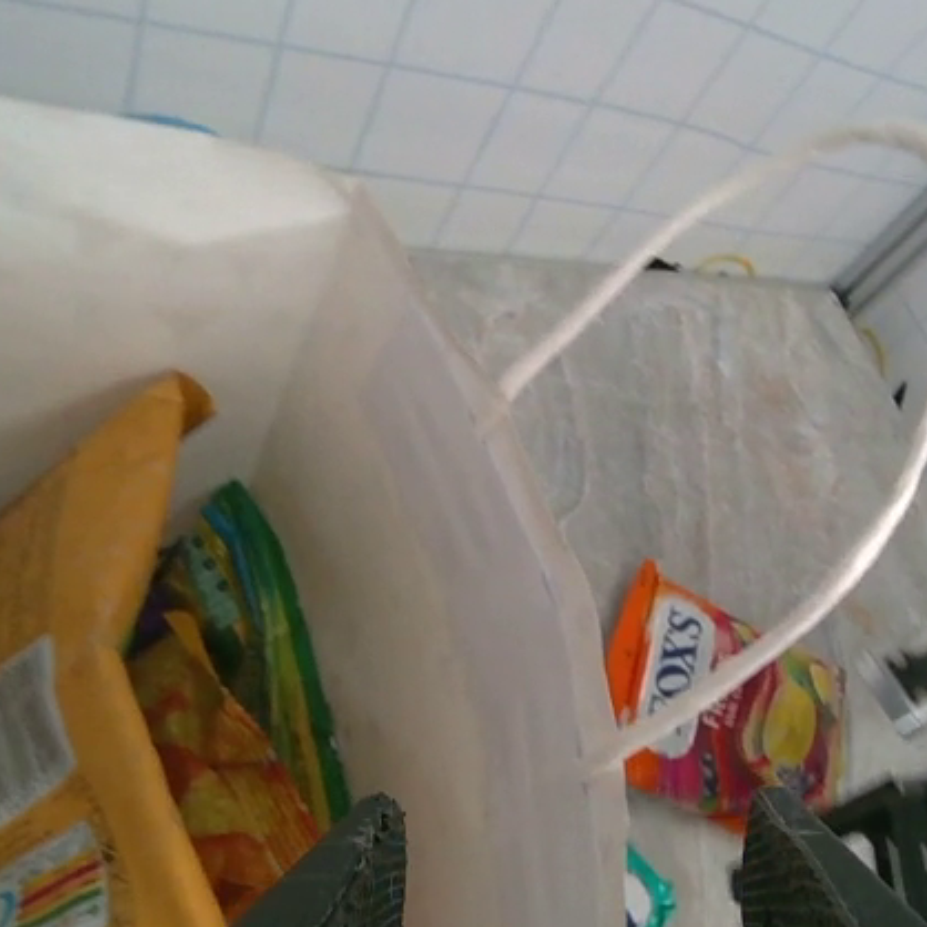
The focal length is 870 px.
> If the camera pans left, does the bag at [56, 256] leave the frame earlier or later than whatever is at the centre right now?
Later
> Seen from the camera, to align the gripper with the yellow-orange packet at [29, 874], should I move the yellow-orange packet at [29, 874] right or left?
Right
